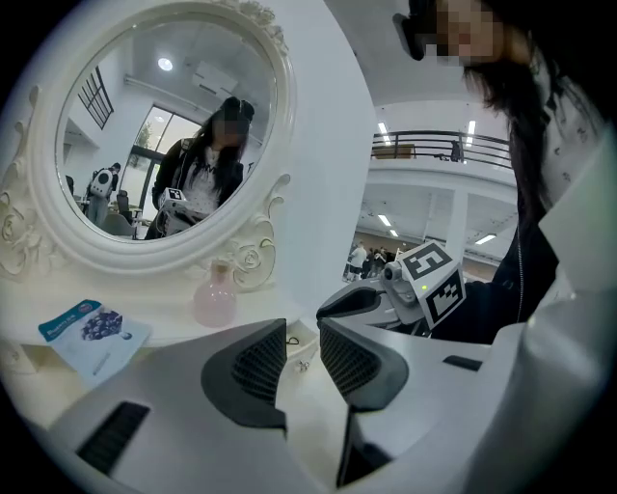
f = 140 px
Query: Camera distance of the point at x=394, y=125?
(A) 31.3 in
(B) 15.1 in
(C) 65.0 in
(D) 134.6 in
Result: D
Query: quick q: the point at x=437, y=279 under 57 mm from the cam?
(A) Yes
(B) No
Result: B
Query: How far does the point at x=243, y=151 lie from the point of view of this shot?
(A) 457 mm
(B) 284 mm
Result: B
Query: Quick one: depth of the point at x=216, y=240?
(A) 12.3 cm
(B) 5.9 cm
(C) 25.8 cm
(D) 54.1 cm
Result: C
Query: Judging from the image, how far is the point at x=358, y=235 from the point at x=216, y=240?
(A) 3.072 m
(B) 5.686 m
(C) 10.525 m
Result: B
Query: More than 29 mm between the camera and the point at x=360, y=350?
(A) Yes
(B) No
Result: A
